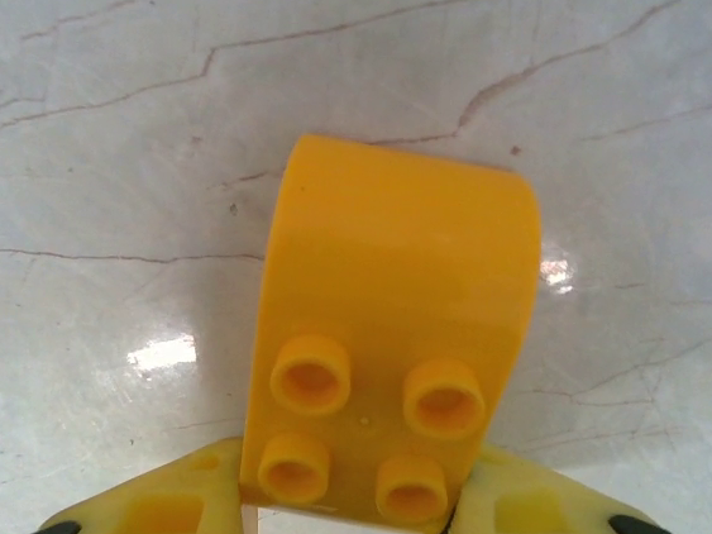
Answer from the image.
camera depth of the point at x=481, y=72	7 cm
camera depth of the yellow-orange lego at pixel x=396, y=265	6 cm
camera depth of the point at x=605, y=372	8 cm
camera depth of the point at x=71, y=147	7 cm
camera depth of the point at x=339, y=12	6 cm
